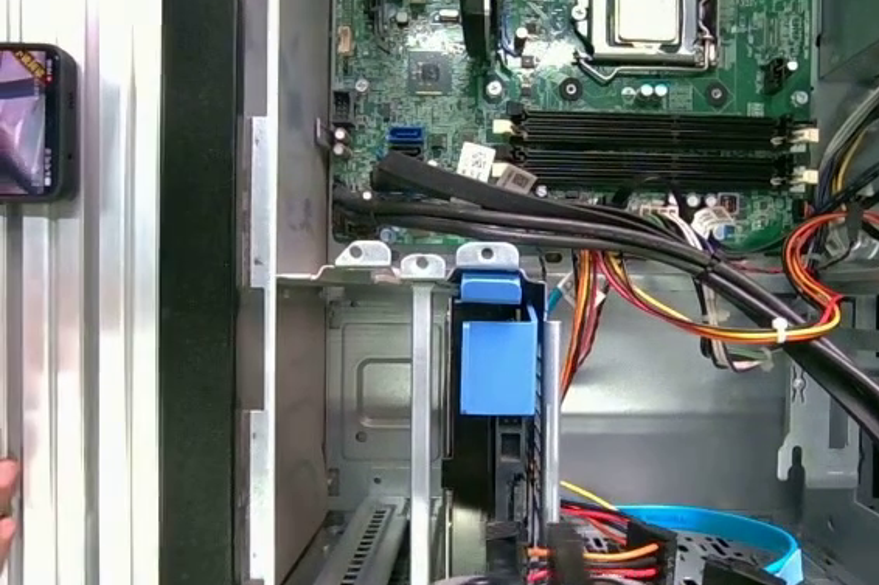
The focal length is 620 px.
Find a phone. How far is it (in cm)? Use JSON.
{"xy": [39, 79], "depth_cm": 30.7}
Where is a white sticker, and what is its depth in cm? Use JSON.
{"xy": [477, 157], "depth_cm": 24.2}
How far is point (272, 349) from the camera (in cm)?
16.0
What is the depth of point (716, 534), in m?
0.206
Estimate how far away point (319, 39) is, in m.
0.293
